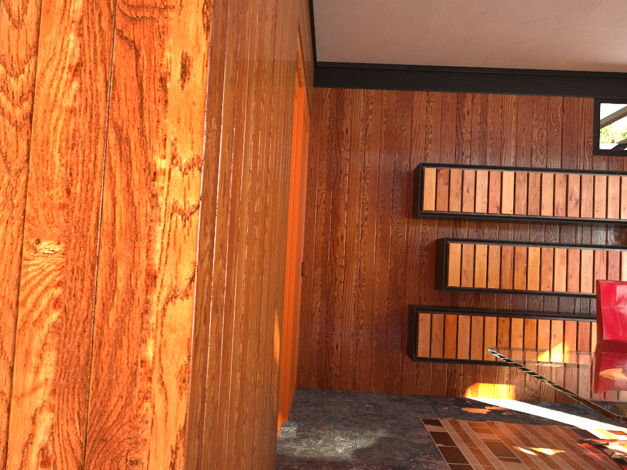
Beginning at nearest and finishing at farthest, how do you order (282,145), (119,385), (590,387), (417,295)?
(119,385)
(590,387)
(282,145)
(417,295)

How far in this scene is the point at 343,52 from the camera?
4.13 m

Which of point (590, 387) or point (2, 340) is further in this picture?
point (590, 387)

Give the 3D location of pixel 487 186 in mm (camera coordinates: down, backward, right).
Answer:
(-351, -3966, 1272)

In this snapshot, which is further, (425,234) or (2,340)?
(425,234)

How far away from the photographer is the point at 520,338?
12.7 feet

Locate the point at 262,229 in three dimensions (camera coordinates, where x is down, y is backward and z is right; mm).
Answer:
(-15, -1597, -149)

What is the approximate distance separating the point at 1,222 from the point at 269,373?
1282mm

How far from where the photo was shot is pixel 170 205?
832 mm

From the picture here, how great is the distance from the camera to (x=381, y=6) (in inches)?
132

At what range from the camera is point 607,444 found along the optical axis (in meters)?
3.15

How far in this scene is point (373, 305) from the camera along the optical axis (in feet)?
13.9

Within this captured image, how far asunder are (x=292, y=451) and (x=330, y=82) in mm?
2807

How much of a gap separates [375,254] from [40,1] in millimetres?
3554

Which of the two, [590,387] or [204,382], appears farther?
[590,387]

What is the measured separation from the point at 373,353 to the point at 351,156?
1.55 metres

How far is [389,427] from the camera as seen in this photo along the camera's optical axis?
329 cm

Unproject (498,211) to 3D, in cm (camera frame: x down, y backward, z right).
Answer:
(-17, -392, 133)

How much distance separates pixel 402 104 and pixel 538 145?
1.11m

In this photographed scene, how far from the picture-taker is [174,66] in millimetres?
845

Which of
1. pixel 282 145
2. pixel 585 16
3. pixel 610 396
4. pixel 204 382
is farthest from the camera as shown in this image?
pixel 585 16

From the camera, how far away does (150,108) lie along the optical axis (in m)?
0.84

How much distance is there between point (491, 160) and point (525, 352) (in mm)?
2314
